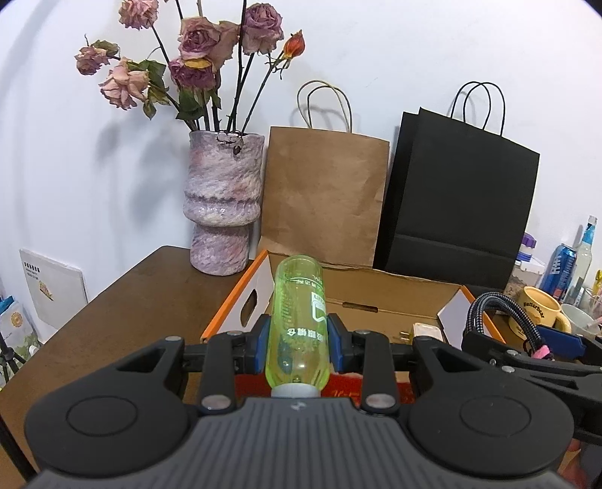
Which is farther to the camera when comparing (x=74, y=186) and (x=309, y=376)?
(x=74, y=186)

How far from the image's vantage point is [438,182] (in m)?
0.386

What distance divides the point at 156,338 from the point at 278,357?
257 mm

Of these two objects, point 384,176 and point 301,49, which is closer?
point 301,49

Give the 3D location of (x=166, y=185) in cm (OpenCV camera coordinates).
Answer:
(-28.6, -14.1, 54.3)

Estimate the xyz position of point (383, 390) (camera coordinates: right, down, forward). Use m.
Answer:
(0.022, 0.036, 0.065)

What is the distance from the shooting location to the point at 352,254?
47.4 centimetres

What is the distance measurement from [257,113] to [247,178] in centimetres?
15.3

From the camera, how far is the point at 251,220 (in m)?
0.450

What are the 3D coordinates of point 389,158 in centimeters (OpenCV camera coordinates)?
(16.4, -16.9, 47.7)

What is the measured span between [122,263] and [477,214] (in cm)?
79.4

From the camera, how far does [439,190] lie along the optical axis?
0.389 meters

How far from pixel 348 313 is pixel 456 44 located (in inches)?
22.01

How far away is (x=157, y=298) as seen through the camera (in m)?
0.383

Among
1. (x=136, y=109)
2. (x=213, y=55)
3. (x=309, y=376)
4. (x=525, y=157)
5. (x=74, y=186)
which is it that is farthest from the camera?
(x=74, y=186)

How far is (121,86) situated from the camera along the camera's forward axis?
0.268m

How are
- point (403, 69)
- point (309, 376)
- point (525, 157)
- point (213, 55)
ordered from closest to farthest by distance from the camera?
point (309, 376)
point (213, 55)
point (525, 157)
point (403, 69)

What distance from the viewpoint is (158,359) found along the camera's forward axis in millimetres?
82

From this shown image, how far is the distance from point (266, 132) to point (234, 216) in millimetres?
181

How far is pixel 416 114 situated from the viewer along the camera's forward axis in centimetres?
40.1

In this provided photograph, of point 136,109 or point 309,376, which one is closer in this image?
point 309,376

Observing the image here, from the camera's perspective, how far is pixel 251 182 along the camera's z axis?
432 millimetres

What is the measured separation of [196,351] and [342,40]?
54.2 cm
